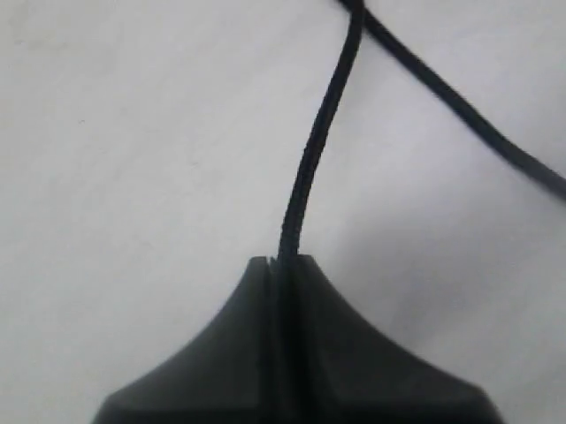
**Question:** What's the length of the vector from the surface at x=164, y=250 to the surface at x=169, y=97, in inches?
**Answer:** 3.3 in

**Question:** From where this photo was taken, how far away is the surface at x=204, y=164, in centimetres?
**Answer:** 23.0 cm

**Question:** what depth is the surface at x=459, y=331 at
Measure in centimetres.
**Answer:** 18.9 cm

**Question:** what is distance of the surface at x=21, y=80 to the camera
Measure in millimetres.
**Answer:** 269 mm

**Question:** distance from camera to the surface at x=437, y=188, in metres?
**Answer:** 0.196 m

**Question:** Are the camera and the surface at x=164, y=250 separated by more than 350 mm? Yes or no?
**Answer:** no

